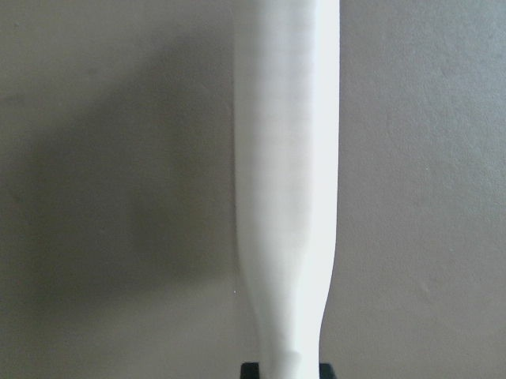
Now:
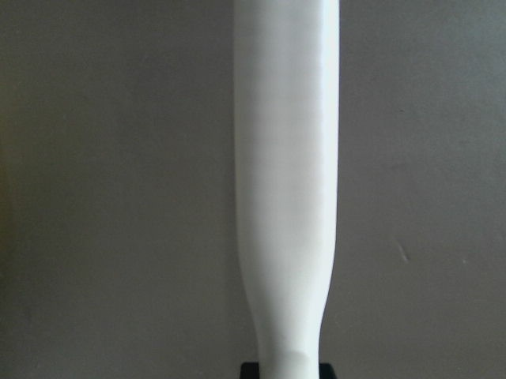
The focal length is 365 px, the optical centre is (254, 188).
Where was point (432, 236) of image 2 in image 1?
[60, 189]
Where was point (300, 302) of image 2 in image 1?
moved
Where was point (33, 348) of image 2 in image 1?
out of view
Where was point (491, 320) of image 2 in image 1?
[143, 308]
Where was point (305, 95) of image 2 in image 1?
moved
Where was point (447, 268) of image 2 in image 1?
[81, 233]
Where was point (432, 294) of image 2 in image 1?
[64, 268]
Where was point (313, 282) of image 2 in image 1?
moved
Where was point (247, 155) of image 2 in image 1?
moved
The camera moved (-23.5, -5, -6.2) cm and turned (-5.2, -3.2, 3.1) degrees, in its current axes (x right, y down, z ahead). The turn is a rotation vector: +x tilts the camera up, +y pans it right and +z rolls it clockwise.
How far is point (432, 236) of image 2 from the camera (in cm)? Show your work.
In image 1: (60, 189)
Lens distortion: small
Corrected for the turn = (60, 189) rotated by (5.2, 3.2, -3.1) degrees = (84, 166)
Parallax in x = 84 - 432 = -348 px
Pixels from centre = 84 - 254 = -170 px
Depth = (focal length × move right - pixels from centre × move ahead) / parallax = (365 × (-23.5) - (-170) × (-6.2)) / (-348) = (-8577.5 - 1054) / (-348) = -9631.5 / (-348) = 27.7 cm
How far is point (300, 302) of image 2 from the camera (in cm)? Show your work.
In image 1: it moved, so can't triangulate
Depth ≈ 10.4 cm
